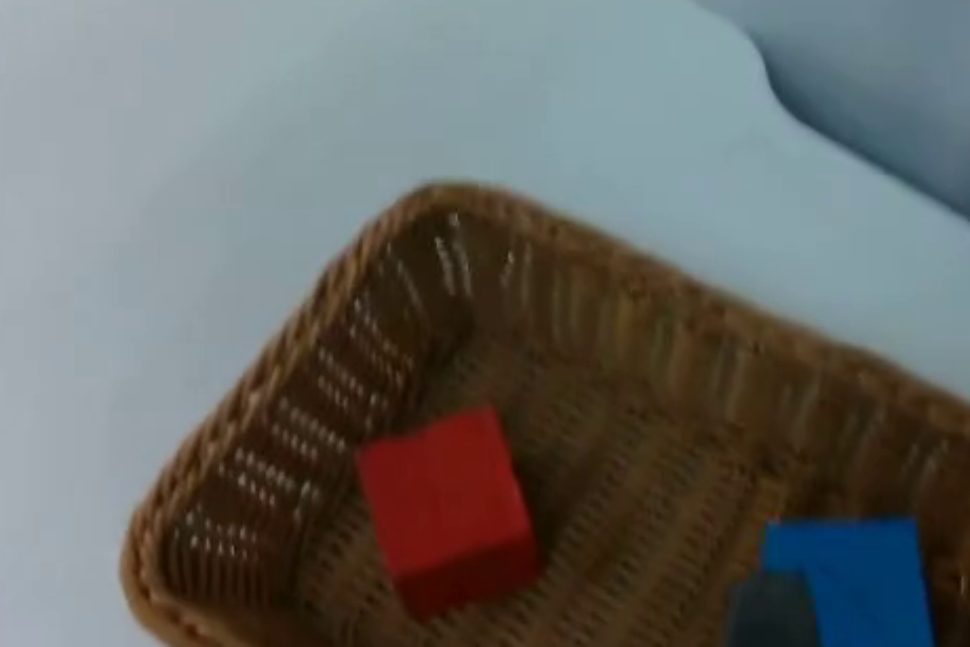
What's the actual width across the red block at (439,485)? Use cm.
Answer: 4.7 centimeters
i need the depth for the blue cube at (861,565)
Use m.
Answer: 0.401 meters
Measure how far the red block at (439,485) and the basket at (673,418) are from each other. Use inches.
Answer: 4.0 inches
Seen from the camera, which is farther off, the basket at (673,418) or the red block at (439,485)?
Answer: the basket
